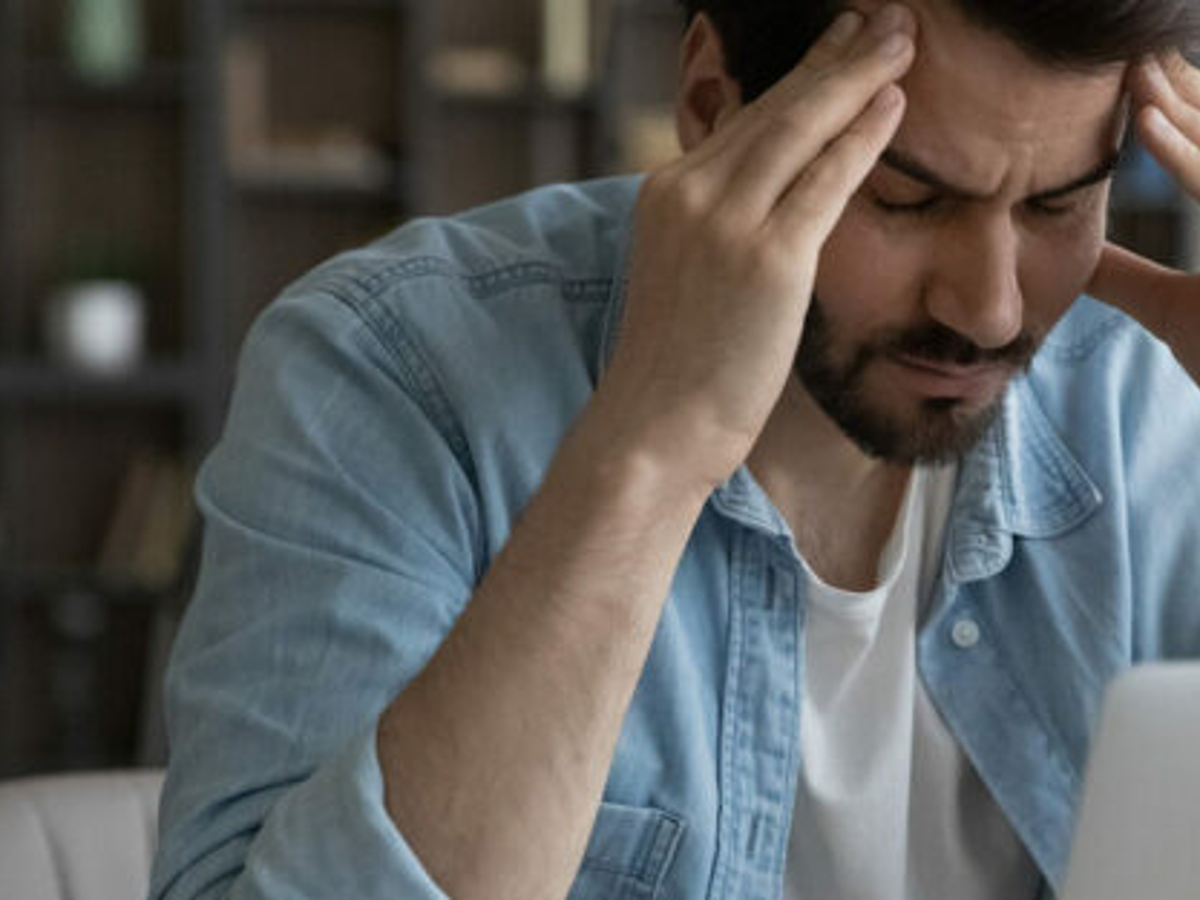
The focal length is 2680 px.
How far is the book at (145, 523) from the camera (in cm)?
520.7
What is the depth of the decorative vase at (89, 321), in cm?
508.6
